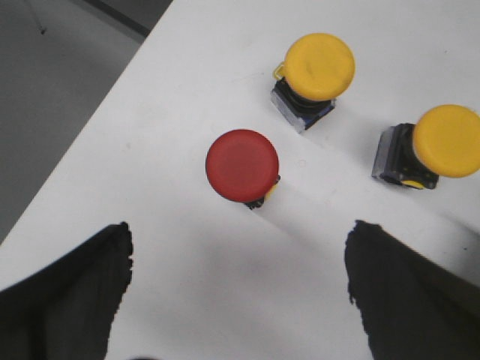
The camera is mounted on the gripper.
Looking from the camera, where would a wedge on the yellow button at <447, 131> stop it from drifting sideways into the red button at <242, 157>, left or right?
left
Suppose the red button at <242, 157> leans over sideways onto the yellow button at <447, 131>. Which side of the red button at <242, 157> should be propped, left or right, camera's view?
right
